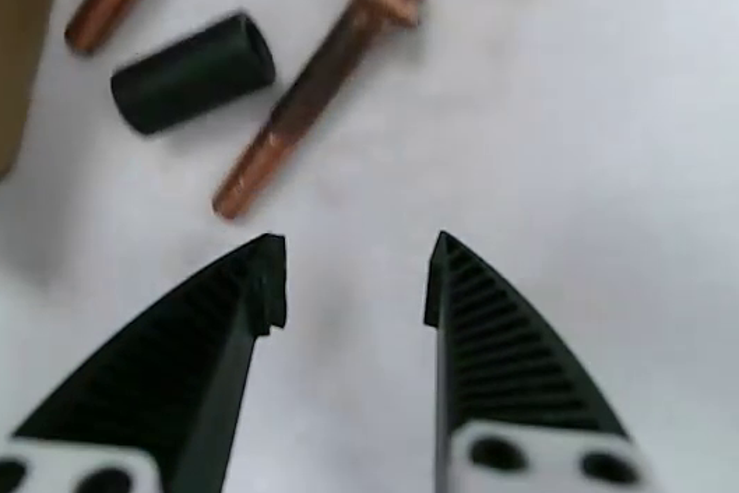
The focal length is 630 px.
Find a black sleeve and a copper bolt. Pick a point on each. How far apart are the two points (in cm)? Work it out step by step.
Black sleeve: pixel (193, 73), depth ≈ 14.3 cm
Copper bolt: pixel (317, 83), depth ≈ 14.5 cm
Gap in the image plane ≈ 2.8 cm
Depth gap = 14.5 − 14.3 = 0.2 cm
Total distance = √(gap in the image plane² + depth gap²) = √(2.8² + 0.2²) = 2.8 cm
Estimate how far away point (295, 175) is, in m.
0.165
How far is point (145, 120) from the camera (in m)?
0.149
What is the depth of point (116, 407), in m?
0.085
